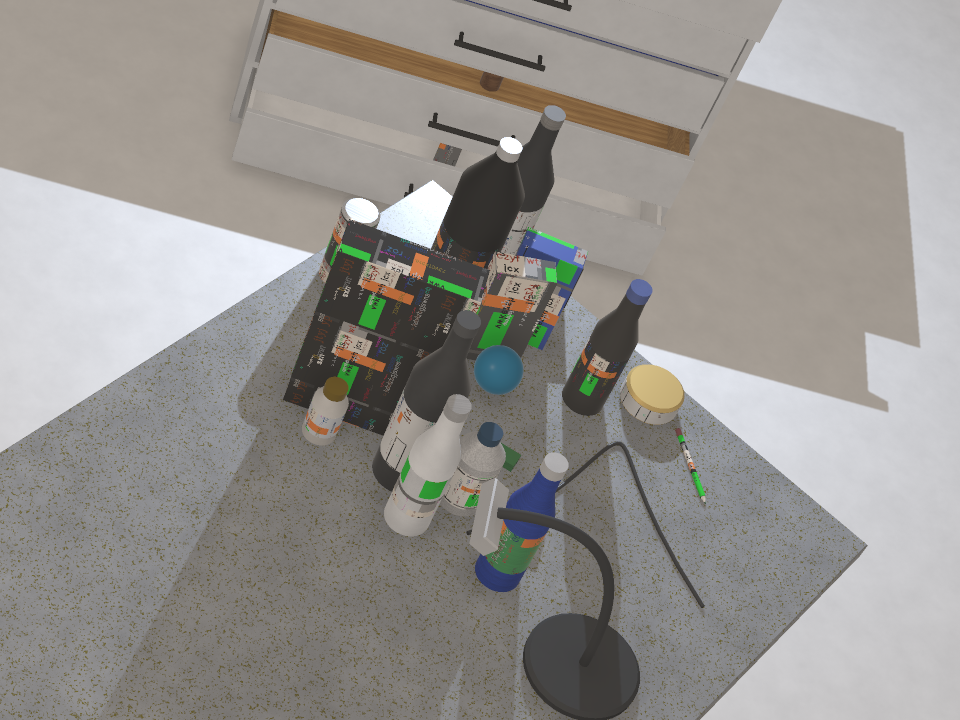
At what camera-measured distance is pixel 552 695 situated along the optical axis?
2578mm

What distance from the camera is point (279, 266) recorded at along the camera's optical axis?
3.80 metres

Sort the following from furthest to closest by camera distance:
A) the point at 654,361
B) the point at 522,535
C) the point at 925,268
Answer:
the point at 925,268 > the point at 654,361 > the point at 522,535

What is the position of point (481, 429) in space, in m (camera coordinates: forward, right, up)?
(2.654, 0.002, -0.086)

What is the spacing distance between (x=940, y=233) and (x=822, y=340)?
1.596ft

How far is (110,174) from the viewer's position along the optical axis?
3823mm

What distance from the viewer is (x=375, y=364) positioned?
2690 millimetres

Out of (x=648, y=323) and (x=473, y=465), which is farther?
(x=648, y=323)

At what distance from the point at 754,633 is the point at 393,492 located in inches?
19.86

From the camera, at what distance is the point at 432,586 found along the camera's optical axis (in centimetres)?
265.1

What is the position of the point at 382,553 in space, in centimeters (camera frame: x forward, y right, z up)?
(266.1, -12.1, -24.0)

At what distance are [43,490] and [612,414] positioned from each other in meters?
0.80

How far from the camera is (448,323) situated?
2614mm

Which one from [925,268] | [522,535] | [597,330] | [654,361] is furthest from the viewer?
[925,268]

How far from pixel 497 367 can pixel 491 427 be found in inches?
7.61

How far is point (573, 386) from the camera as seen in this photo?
9.486ft

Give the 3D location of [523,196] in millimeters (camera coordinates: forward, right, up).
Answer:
(2801, 57, 213)

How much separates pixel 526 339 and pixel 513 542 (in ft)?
1.25

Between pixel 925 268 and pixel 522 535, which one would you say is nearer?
pixel 522 535

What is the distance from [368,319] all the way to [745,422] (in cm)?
141.9

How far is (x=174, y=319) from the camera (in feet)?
11.97

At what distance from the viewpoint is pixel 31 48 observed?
13.018 ft
